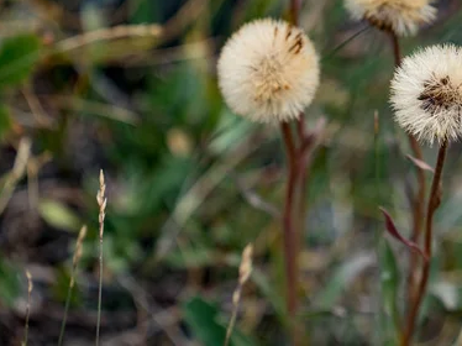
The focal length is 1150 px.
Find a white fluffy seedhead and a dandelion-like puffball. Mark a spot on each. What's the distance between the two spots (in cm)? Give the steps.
White fluffy seedhead: at (440, 93), depth ≈ 21.9 cm
Dandelion-like puffball: at (268, 71), depth ≈ 23.5 cm
Gap across the image ≈ 3.3 cm
Depth gap = 23.5 - 21.9 = 1.6 cm
Total distance = √(gap across the image² + depth gap²) = √(3.3² + 1.6²) = 3.7 cm
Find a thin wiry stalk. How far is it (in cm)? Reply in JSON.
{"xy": [419, 192], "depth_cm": 26.0}
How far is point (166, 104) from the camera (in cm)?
35.0
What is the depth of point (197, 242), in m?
0.330
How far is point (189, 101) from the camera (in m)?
0.353
